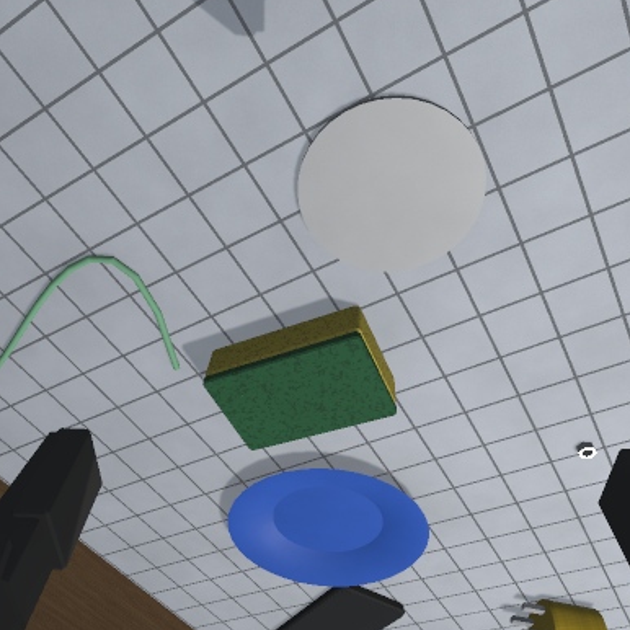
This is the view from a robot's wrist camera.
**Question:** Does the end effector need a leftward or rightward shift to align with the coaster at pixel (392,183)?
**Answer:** Right

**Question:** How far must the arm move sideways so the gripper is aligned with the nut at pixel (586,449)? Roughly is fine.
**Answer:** 16 centimetres to the right

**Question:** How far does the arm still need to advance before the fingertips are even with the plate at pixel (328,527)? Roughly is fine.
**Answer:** 20 centimetres

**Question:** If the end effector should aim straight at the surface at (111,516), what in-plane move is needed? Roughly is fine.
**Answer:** 17 centimetres to the left, 28 centimetres down

